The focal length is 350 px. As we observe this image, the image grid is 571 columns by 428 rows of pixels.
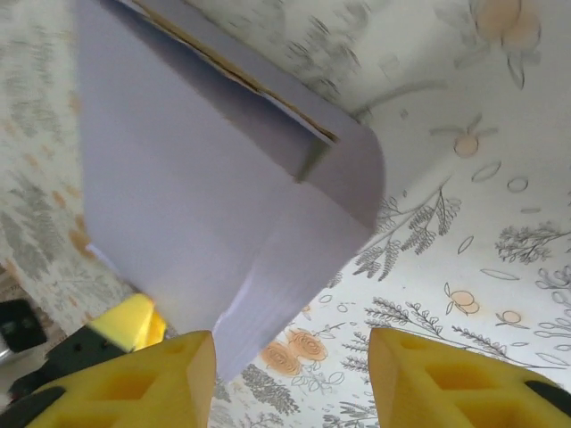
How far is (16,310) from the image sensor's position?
0.264 metres

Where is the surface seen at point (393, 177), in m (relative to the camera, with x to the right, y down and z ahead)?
(0.045, -0.015, 0.150)

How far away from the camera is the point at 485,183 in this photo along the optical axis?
13.1 centimetres

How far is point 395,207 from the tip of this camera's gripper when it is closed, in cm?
8.7

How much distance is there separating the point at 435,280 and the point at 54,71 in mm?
280

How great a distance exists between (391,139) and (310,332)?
0.147m

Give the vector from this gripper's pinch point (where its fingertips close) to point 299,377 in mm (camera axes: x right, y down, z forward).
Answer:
(8, 93, 179)

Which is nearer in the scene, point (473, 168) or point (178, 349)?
point (178, 349)

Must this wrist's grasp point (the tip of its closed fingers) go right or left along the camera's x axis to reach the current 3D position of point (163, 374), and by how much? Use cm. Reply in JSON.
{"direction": "left", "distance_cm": 2.6}

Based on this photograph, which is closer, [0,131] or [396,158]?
[396,158]

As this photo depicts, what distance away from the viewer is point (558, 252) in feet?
0.426

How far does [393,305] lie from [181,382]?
142mm

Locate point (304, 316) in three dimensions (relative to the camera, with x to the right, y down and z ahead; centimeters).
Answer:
(1.1, 6.8, 23.1)

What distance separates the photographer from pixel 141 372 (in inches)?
2.80

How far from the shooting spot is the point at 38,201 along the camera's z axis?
1.241 feet

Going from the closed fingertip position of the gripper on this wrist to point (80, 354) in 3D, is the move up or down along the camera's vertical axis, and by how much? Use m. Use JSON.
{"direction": "down", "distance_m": 0.056}

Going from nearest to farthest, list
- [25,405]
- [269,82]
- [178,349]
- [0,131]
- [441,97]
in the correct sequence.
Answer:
1. [25,405]
2. [178,349]
3. [441,97]
4. [269,82]
5. [0,131]

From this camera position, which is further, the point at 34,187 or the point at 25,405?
the point at 34,187

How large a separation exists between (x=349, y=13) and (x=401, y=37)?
2.1 centimetres

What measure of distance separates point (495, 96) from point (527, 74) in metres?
0.010

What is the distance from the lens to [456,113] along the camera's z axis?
12.5 cm

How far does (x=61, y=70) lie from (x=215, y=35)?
0.153m

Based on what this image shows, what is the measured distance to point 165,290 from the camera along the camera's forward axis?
9.21 inches

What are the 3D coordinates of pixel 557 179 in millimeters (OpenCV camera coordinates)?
(93, -12, 118)

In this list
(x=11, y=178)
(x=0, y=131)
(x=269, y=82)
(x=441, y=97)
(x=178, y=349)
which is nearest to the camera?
(x=178, y=349)

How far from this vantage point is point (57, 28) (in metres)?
0.219

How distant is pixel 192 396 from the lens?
7.4cm
